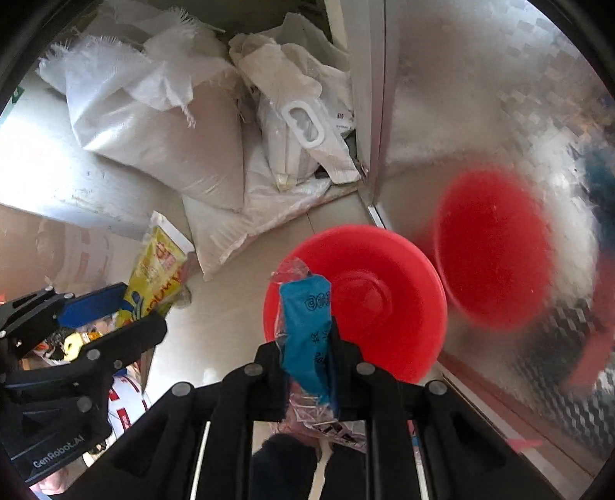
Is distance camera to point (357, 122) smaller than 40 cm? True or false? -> true
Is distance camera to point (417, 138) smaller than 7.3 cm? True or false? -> false
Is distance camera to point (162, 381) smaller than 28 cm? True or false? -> false
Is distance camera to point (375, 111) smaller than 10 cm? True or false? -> false
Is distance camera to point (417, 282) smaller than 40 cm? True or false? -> true
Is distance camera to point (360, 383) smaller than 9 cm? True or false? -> true
